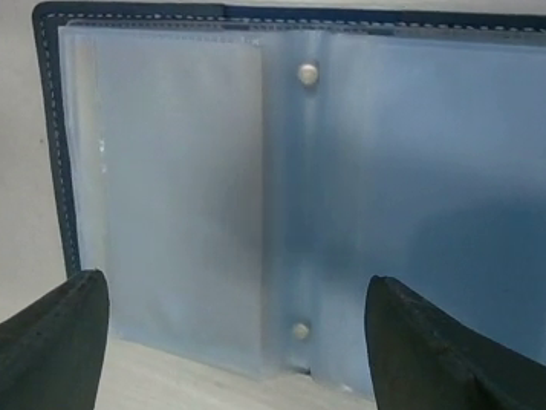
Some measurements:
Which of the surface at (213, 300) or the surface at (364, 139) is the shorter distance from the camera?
The surface at (364, 139)
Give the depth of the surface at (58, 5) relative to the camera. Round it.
About 0.19 meters
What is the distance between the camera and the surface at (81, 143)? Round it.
About 0.18 meters
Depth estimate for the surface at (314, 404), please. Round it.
About 0.20 meters
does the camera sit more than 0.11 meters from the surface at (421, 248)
Yes
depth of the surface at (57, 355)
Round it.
About 0.11 meters
